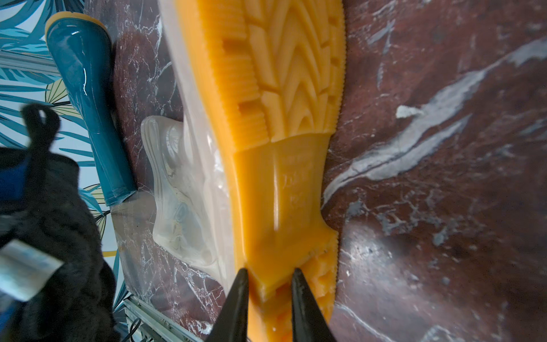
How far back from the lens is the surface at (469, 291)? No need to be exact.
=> It's 3 in away.
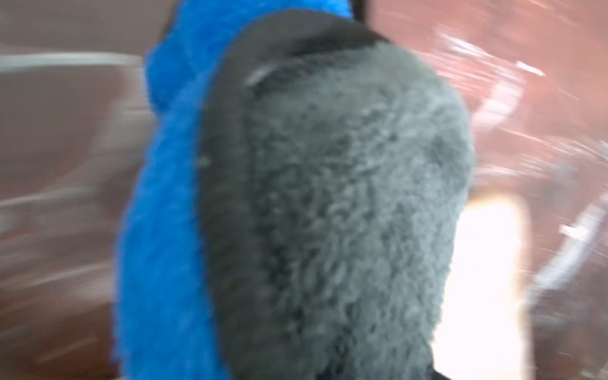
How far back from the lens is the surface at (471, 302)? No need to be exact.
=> It's 7 in away.
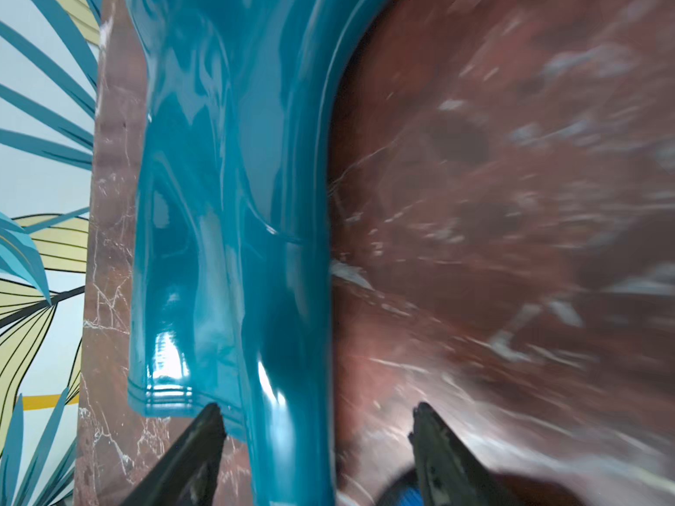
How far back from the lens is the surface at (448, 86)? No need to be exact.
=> It's 5 in away.
